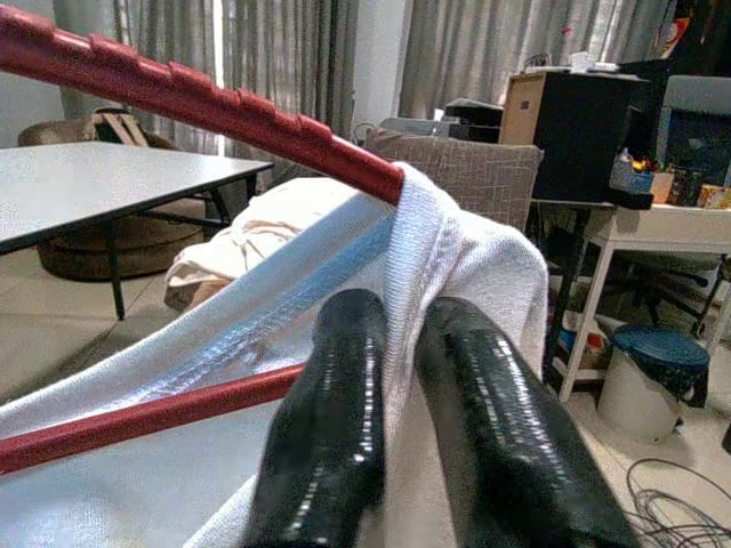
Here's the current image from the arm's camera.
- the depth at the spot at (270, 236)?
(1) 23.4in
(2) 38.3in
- 1
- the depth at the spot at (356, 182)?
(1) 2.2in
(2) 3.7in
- 2
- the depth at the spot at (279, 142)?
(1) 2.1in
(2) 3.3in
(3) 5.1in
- 2
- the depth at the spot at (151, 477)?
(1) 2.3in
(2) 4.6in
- 2
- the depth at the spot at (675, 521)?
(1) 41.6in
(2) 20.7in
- 1
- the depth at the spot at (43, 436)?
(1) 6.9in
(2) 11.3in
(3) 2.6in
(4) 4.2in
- 4
